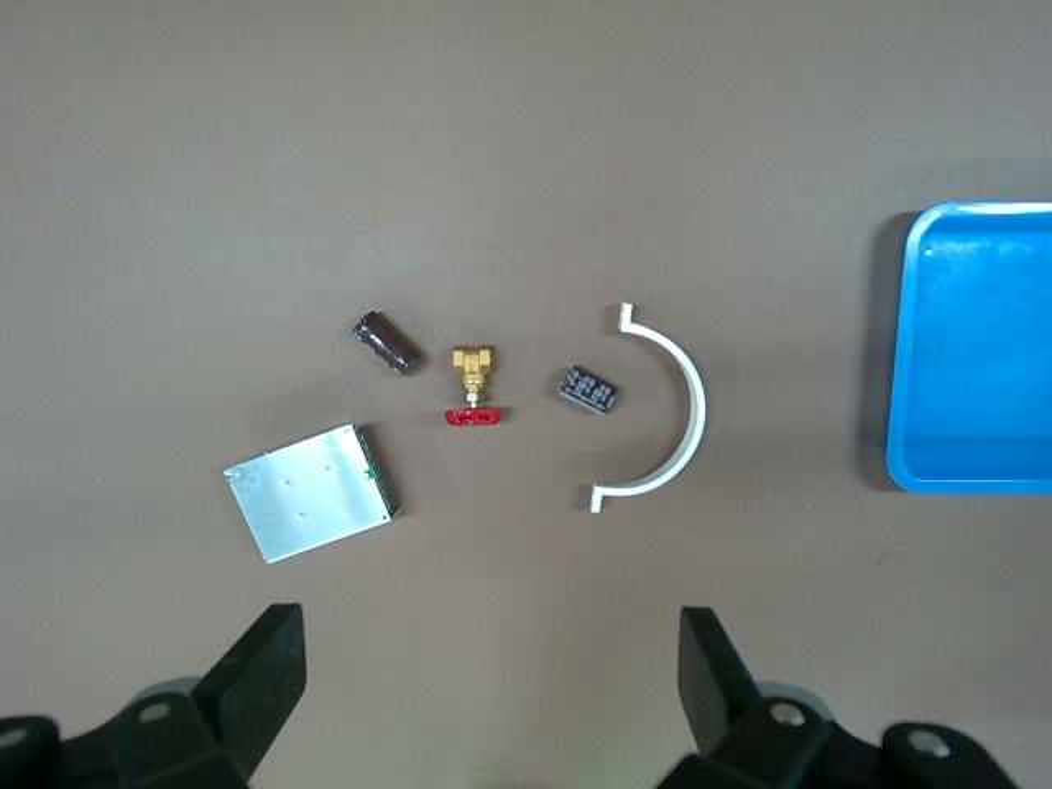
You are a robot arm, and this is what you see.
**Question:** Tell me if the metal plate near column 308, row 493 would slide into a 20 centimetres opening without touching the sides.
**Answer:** Yes

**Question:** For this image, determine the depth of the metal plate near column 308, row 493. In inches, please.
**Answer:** 23.2 inches from the camera.

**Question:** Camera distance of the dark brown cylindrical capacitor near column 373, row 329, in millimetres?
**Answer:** Somewhere near 578 millimetres.

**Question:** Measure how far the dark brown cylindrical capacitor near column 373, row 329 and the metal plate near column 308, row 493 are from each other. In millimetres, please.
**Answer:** The distance is about 164 millimetres.

